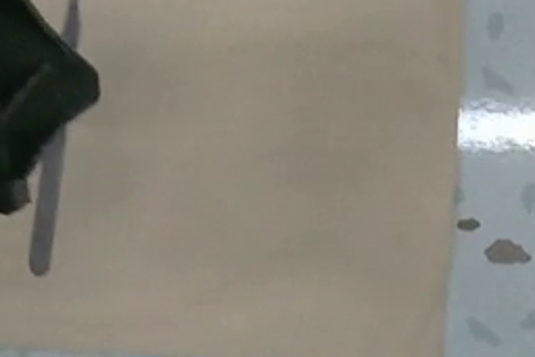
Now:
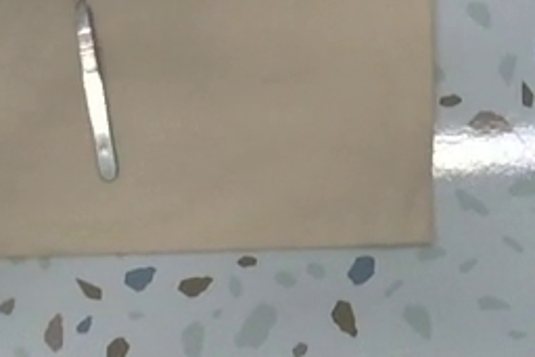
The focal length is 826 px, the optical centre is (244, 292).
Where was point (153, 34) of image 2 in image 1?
[153, 120]
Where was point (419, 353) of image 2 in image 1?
out of view
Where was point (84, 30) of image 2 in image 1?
hidden
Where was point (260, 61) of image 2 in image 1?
[269, 162]
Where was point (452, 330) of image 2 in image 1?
out of view
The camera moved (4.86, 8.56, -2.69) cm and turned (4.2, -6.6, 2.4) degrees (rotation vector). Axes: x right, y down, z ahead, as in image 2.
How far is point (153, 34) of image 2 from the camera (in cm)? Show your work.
Same point in image 1: (153, 120)
Lens distortion: small
Corrected for the turn = (153, 120) rotated by (-4.2, 6.6, -2.4) degrees = (243, 185)
Parallax in y = 185 - 34 = 151 px
Pixels from centre = 185 - 292 = -107 px
Depth = (focal length * move down - pixels from centre * move ahead) / parallax = (826 * 8.56 - (-107) * (-2.69)) / 151 = (7070.56 - 287.83) / 151 = 6782.73 / 151 = 44.9 cm
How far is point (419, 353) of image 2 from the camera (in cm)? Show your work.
Same point in image 1: out of view, so can't triangulate
Depth by eye: about 41.0 cm
